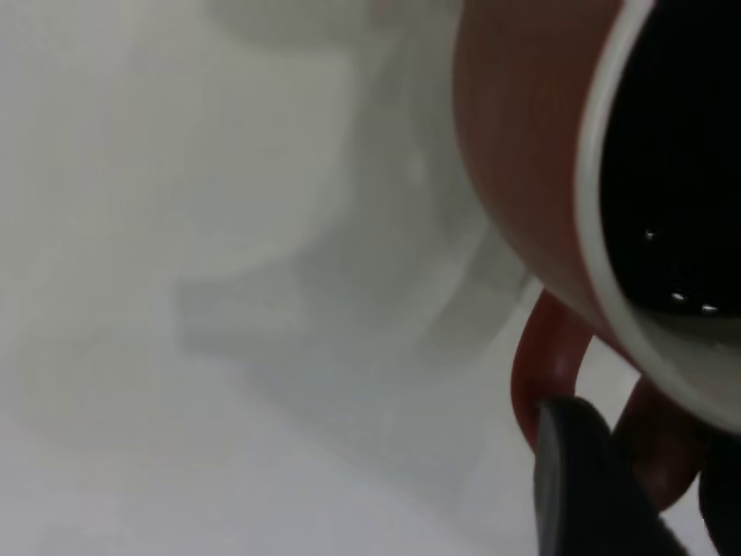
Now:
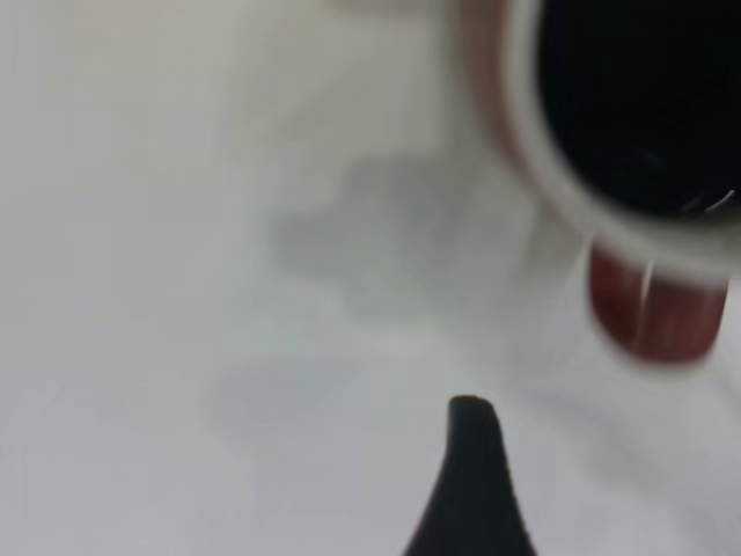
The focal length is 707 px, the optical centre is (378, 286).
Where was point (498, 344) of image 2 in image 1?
out of view
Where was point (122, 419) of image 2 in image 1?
out of view
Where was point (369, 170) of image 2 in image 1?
out of view
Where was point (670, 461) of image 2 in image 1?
out of view
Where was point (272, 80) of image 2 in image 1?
out of view
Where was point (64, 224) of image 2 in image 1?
out of view
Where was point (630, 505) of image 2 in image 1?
out of view
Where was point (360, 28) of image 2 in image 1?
out of view
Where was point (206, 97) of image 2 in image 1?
out of view
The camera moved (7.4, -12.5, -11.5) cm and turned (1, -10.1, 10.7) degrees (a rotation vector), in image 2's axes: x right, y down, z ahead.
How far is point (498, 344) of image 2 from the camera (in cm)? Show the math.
Match in image 1: out of view, so can't triangulate
Depth ≈ 26.0 cm
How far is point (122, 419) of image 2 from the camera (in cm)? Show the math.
Match in image 1: out of view, so can't triangulate
Depth ≈ 29.2 cm
